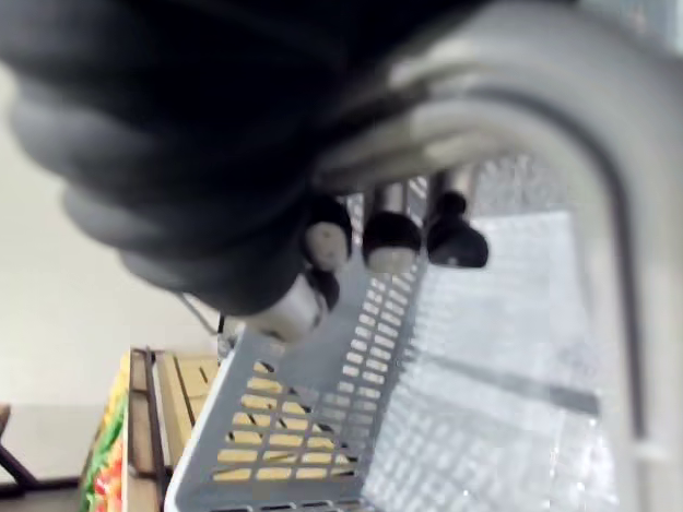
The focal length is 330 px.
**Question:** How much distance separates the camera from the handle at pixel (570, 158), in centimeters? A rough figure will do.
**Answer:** 5 cm

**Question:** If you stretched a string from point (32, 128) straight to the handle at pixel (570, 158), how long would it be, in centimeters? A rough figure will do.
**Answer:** 8 cm

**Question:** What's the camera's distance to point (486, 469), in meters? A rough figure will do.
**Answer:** 0.24 m

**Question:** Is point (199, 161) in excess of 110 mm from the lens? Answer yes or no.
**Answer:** no

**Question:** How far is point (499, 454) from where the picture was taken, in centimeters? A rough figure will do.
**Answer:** 23 cm

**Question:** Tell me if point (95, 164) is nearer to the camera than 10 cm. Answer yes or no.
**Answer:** yes

